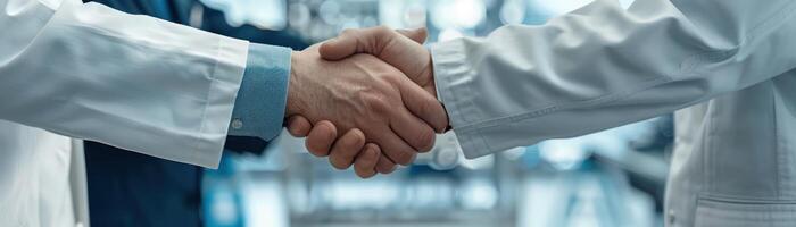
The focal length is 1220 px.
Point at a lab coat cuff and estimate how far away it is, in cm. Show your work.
Location: (220, 102)
Edge pixels: (204, 166), (235, 40)
Apparent size = sqrt((235 - 204)**2 + (166 - 40)**2) = 130 px
Physical size ~ 14.3 cm
Depth = focal length * physical size / apparent size = 1220 * 14.3 / 130 = 134.2 cm
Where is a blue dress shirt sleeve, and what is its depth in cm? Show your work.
Location: (262, 93)
Edge pixels: (251, 136), (273, 45)
Apparent size = sqrt((273 - 251)**2 + (136 - 45)**2) = 94 px
Physical size ~ 10.6 cm
Depth = focal length * physical size / apparent size = 1220 * 10.6 / 94 = 137.6 cm
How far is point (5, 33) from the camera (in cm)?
126.8
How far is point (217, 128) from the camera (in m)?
1.334
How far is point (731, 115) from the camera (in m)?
1.452
